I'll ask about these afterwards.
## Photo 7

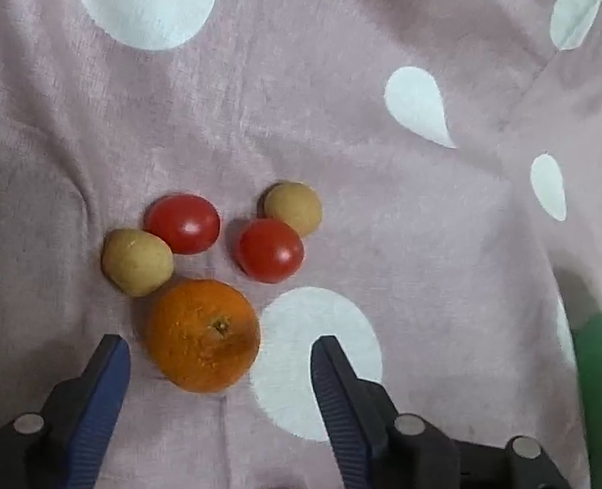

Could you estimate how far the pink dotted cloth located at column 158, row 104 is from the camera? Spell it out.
Fifteen centimetres.
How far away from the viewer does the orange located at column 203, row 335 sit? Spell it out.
Thirteen centimetres.
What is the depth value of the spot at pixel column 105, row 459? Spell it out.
Twelve centimetres.
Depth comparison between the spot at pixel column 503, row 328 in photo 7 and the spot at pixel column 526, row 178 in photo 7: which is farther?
The spot at pixel column 526, row 178 in photo 7.
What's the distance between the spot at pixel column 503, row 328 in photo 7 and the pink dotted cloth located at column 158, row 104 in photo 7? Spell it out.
Twenty-three centimetres.
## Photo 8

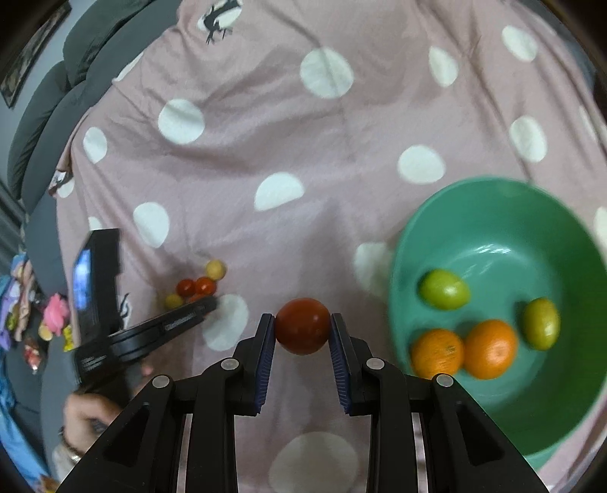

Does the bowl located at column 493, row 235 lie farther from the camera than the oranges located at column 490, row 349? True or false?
True.
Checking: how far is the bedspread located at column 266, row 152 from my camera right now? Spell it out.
Twenty-nine centimetres.
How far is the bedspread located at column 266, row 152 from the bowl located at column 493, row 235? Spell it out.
Twenty-eight centimetres.
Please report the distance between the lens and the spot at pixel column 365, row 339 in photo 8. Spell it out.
Seventeen centimetres.
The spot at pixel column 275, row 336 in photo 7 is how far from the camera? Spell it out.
Eighteen centimetres.
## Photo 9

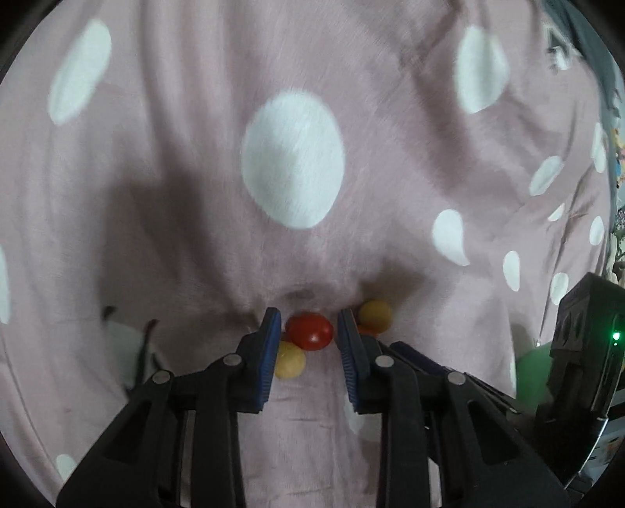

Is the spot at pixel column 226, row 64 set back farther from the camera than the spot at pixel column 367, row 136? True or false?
False.
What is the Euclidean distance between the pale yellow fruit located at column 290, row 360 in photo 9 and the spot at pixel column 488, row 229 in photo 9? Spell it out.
Twenty-nine centimetres.
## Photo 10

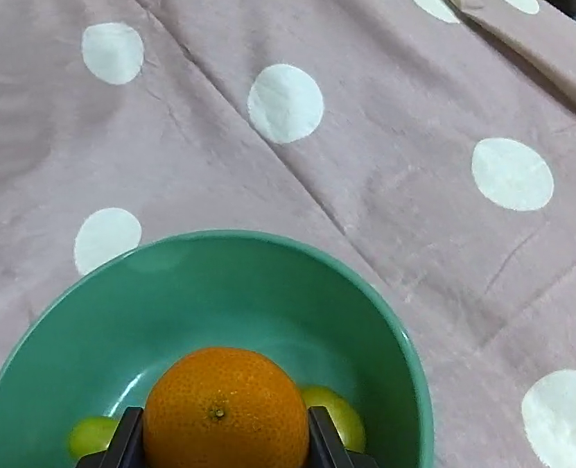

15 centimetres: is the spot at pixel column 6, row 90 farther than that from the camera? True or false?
True.
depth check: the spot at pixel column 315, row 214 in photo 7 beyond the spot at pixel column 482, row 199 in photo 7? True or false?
False.
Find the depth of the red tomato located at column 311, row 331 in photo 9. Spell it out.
Fifteen centimetres.
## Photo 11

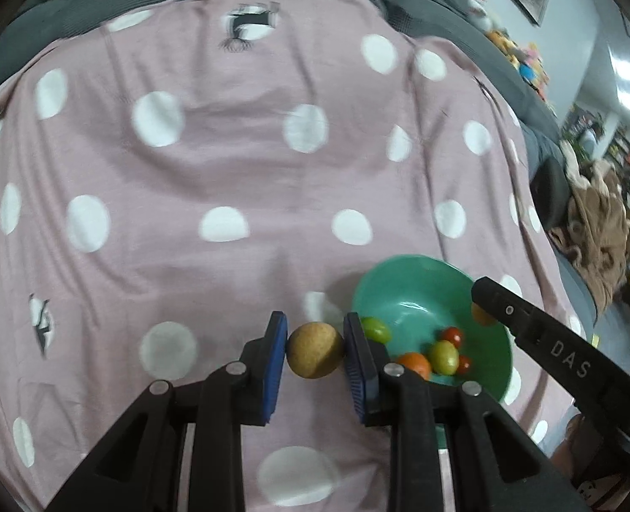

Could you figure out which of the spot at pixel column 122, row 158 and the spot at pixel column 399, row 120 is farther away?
The spot at pixel column 399, row 120.
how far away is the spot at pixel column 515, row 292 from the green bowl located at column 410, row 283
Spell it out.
Twenty-nine centimetres.
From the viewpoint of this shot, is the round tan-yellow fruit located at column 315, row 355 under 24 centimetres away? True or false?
True.
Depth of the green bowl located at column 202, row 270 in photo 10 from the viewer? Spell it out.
Twenty-two centimetres.
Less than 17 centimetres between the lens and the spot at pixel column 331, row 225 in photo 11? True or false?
False.
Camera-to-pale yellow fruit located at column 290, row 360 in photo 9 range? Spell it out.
Fourteen centimetres.
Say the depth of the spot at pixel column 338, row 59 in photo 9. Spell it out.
Ten centimetres.
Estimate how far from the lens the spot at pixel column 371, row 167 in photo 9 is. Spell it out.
Fifteen centimetres.
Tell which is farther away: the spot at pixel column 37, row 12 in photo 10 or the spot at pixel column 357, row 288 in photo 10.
The spot at pixel column 37, row 12 in photo 10.
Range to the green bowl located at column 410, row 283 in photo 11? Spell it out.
Thirty-one centimetres.
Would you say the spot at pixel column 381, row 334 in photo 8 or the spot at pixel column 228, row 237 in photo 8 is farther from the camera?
The spot at pixel column 228, row 237 in photo 8.
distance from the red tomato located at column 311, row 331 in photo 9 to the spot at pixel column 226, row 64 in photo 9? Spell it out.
Sixteen centimetres.
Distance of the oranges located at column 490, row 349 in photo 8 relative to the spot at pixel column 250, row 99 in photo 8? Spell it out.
Thirty-five centimetres.
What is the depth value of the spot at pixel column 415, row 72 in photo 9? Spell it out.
Twelve centimetres.
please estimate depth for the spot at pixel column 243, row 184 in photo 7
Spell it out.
Nineteen centimetres.
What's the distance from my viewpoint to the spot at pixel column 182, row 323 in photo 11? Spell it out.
Twenty-six centimetres.
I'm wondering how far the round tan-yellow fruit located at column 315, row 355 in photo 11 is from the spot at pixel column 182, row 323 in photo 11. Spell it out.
Twenty-one centimetres.
